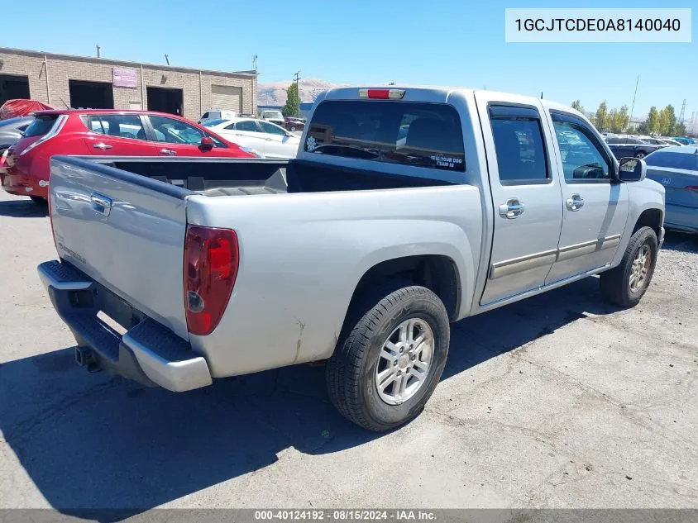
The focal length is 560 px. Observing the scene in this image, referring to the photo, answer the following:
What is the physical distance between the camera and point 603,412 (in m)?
3.71

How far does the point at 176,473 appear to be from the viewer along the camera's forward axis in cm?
287

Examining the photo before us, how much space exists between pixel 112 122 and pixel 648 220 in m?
7.75

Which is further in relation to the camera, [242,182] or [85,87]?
[85,87]

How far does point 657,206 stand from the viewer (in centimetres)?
560

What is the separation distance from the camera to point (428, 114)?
3845 mm

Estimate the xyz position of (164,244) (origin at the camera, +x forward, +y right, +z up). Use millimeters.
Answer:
(2505, -829, 78)

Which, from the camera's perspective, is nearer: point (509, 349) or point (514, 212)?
point (514, 212)

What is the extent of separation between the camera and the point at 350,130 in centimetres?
440

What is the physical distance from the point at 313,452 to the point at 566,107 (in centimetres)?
336

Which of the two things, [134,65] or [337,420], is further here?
[134,65]

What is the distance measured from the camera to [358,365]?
9.68ft

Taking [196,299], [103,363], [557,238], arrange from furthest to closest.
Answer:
1. [557,238]
2. [103,363]
3. [196,299]

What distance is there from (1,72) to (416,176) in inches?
1441

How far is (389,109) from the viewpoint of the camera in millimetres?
4109

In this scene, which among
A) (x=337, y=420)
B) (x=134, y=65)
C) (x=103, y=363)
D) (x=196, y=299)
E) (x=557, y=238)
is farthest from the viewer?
(x=134, y=65)

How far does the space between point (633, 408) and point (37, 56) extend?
38.0 m

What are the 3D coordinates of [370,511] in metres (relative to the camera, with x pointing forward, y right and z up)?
(2.68, 0.10, -1.20)

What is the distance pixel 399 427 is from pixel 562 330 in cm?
241

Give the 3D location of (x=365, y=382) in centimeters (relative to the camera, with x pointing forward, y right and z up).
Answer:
(302, 9, -65)

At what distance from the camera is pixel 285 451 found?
3.12 m

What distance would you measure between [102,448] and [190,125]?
294 inches

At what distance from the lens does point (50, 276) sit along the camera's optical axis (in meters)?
3.32
